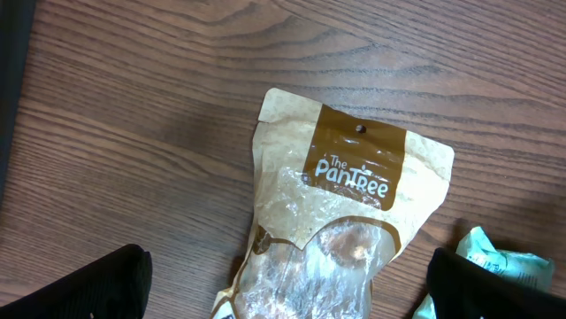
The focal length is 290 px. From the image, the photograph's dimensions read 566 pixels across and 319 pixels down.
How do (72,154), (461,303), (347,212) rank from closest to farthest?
(461,303) < (347,212) < (72,154)

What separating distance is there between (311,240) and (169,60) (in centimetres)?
17.5

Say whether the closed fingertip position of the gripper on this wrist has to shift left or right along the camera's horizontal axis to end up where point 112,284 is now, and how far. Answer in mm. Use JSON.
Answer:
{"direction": "left", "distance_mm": 47}

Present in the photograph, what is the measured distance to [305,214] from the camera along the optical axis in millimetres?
212

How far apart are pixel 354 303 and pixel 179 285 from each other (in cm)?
15.2

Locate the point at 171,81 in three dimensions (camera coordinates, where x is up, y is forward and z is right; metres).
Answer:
(0.061, 0.222, -0.088)

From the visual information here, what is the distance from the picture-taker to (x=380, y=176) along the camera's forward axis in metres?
0.207

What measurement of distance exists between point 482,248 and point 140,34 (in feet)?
1.015

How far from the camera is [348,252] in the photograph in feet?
0.700

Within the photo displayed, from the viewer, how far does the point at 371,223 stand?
209 mm

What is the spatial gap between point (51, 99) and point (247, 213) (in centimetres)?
18.0

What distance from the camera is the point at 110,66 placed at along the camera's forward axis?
8.67 inches

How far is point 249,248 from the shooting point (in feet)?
0.720

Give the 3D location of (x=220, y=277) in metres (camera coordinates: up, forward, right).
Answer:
(-0.104, 0.254, -0.057)

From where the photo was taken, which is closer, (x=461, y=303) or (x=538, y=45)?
(x=461, y=303)

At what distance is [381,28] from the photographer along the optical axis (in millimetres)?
213

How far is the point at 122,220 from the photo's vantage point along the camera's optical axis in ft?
0.802

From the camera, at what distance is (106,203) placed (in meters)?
0.242

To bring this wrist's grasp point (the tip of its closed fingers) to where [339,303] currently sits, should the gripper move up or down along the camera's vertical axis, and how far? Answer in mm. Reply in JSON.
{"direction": "down", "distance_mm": 76}

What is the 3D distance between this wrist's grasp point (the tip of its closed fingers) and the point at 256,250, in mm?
126

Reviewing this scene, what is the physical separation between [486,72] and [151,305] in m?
0.344

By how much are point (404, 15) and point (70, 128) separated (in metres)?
0.275

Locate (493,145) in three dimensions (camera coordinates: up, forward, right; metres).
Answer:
(0.012, 0.229, 0.168)

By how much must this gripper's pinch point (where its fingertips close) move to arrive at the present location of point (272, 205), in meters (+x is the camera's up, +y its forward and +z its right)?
(0.001, 0.115, -0.008)

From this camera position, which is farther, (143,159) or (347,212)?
(143,159)

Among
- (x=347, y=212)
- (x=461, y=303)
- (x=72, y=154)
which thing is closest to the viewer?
(x=461, y=303)
